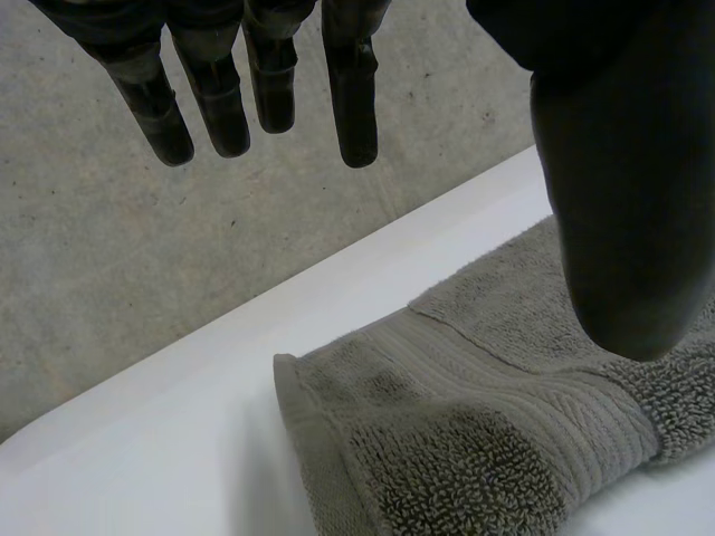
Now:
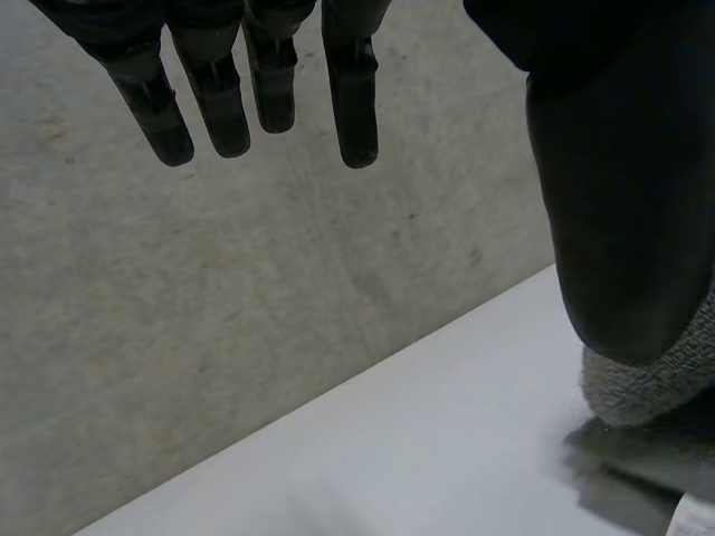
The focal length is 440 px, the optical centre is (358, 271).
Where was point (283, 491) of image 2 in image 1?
[315, 317]
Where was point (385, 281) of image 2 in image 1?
[400, 142]
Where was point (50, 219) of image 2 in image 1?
[74, 77]
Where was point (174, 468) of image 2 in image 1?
[215, 311]
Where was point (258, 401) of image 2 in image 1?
[285, 254]
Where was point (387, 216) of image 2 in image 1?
[401, 74]
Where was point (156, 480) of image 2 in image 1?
[201, 321]
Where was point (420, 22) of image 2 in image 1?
out of view
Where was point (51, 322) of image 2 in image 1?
[91, 179]
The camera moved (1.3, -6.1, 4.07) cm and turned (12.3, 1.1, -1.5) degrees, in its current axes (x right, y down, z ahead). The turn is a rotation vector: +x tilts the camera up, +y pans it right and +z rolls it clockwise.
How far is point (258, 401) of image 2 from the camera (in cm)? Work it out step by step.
Same point in image 1: (285, 254)
Lens distortion: small
Corrected for the turn = (285, 254) rotated by (-12.3, -1.1, 1.5) degrees = (274, 347)
Disparity in y = 347 - 401 = -54 px
Pixels from centre = 347 - 271 = 76 px
Depth = (focal length · move down - pixels from centre · move ahead) / disparity = (440 · (-6.1) - 76 · 4.07) / (-54) = (-2684 - 309.32) / (-54) = -2993.32 / (-54) = 55.4 cm
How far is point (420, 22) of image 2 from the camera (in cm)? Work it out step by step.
Same point in image 1: out of view, so can't triangulate
Depth ≈ 66.6 cm
